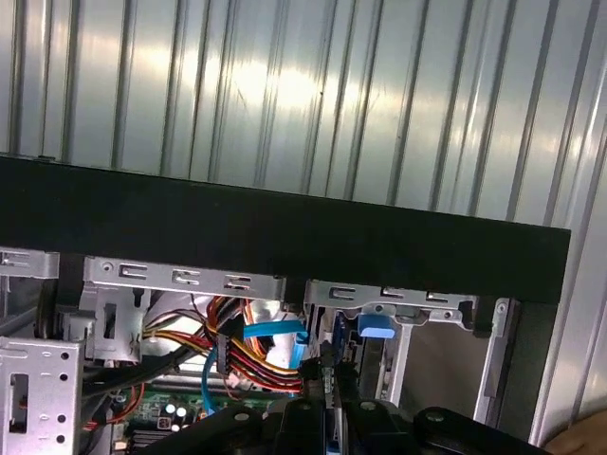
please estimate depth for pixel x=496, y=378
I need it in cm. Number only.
18.3
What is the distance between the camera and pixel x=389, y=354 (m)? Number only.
0.195
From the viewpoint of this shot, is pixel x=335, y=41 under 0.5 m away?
yes
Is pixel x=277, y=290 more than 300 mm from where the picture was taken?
no
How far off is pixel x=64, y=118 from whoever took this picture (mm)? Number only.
301
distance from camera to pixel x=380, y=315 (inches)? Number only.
7.2
